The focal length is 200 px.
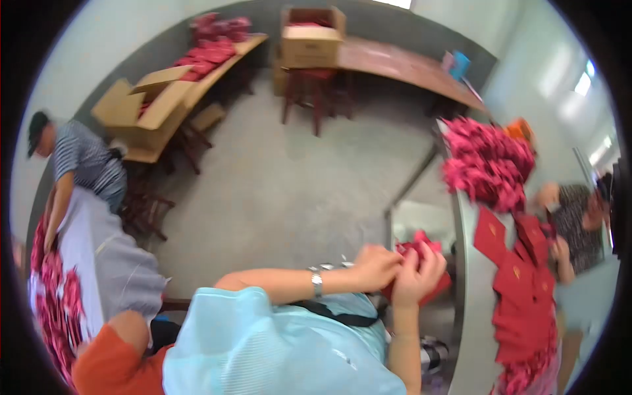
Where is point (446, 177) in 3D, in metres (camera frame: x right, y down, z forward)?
(0.399, -0.094, 0.538)

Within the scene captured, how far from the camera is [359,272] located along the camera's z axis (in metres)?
0.331

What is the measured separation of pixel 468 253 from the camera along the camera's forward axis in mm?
405

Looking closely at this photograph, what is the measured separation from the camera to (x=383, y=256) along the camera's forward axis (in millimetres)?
345

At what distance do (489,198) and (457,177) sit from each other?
124mm

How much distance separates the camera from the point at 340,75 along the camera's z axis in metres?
1.433

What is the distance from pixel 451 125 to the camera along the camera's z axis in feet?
1.826

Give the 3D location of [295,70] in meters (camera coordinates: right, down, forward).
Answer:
(-0.199, -1.168, 1.413)

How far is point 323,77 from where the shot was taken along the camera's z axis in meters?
1.423

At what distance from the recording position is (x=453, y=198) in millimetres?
498

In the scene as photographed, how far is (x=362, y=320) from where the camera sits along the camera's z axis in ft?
1.130

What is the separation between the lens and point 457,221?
1.541ft

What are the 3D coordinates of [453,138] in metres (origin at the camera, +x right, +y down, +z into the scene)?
(0.452, -0.234, 0.538)

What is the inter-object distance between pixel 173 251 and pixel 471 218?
1.695 metres
